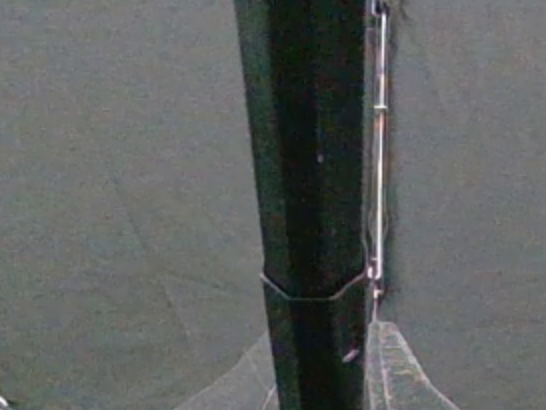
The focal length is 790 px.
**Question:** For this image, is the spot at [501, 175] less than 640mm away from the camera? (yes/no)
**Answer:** Yes.

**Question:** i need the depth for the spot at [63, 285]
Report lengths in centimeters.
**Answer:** 29.7

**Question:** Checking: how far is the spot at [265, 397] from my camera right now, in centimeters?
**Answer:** 10.1

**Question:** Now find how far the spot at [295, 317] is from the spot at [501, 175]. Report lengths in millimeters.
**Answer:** 218

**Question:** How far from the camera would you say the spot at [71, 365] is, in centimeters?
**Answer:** 28.5

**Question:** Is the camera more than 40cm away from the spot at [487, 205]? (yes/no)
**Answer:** No.

